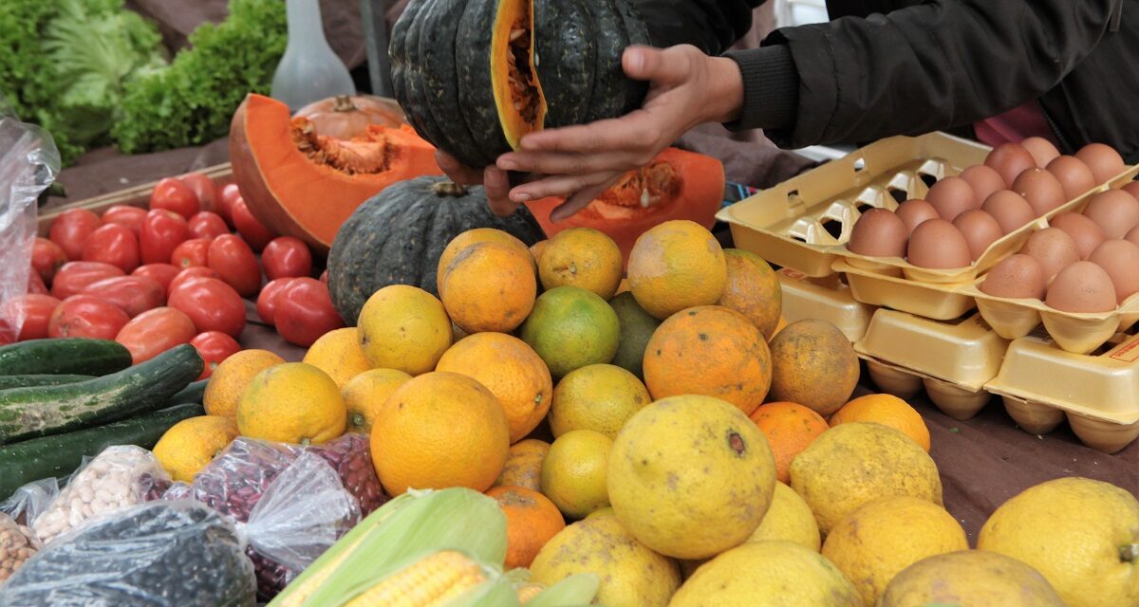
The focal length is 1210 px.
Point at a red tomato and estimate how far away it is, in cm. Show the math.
Location: (129, 293)
Edges: (84, 289), (165, 297)
Size in the image = √((165 - 84)² + (297 - 289)²) = 81 px
True size ≈ 7.0 cm
Distance = focal length × true size / size in the image = 1210 × 7.0 / 81 = 104.6 cm
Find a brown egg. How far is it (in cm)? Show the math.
Location: (1082, 289)
Edges: (1048, 289), (1114, 288)
Size in the image = √((1114 - 1048)² + (289 - 288)²) = 66 px
True size ≈ 4.2 cm
Distance = focal length × true size / size in the image = 1210 × 4.2 / 66 = 77.0 cm
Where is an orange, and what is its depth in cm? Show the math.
Location: (439, 435)
Edges: (371, 448), (508, 423)
Size in the image = √((508 - 371)² + (448 - 423)²) = 139 px
True size ≈ 7.1 cm
Distance = focal length × true size / size in the image = 1210 × 7.1 / 139 = 61.8 cm
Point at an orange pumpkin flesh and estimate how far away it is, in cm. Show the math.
Location: (315, 170)
Edges: (233, 165), (440, 172)
Size in the image = √((440 - 233)² + (172 - 165)²) = 207 px
True size ≈ 19.6 cm
Distance = focal length × true size / size in the image = 1210 × 19.6 / 207 = 114.6 cm
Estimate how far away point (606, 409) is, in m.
0.681
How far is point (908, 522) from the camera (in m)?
0.581
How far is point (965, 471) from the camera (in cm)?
76.4
